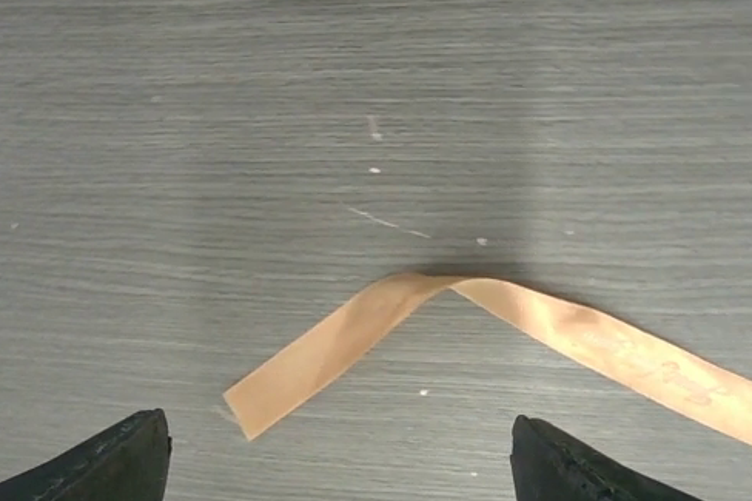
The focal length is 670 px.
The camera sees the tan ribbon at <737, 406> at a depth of 0.285m.
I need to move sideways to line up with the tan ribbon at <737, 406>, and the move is 0.171m to the right.
